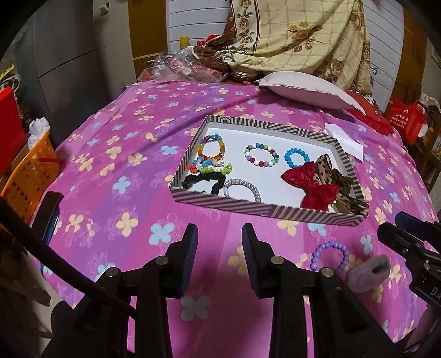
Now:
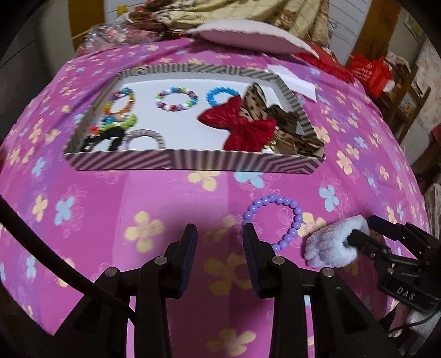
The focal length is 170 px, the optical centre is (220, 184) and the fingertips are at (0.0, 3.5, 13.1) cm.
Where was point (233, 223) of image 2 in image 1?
[305, 259]
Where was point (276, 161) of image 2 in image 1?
[337, 217]
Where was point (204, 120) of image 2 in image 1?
[286, 179]
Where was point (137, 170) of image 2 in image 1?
[237, 213]
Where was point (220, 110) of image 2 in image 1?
[299, 172]
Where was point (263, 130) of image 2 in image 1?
[328, 193]
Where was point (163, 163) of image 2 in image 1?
[262, 212]
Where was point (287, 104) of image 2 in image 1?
[343, 167]
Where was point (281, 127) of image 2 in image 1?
[339, 189]
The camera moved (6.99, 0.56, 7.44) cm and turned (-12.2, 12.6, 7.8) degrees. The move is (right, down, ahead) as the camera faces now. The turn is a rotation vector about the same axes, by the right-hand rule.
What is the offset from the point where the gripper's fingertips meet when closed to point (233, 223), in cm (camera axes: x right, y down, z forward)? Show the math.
Match in image 1: (305, 259)
Lens distortion: too large to triangulate
Estimated depth: about 16.9 cm
Right of the camera = (x - centre x) * depth / focal length = (233 - 220) * 16.9 / 170 = 1.3 cm
Down from the camera = (y - centre y) * depth / focal length = (223 - 184) * 16.9 / 170 = 3.9 cm
Offset = (right, down, depth) - fingertips = (1.3, 3.9, 16.9) - (0.0, 3.5, 13.1) = (1.3, 0.4, 3.8) cm
Between the fingers? no
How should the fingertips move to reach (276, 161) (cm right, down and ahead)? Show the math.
Match in image 1: (337, 217)
Lens distortion: too large to triangulate
Estimated depth: about 18.0 cm
Right of the camera: about 6.1 cm
Down from the camera: about -2.6 cm
Offset = (right, down, depth) - fingertips = (6.1, -2.6, 18.0) - (0.0, 3.5, 13.1) = (6.1, -6.1, 4.9) cm
Between the fingers? no
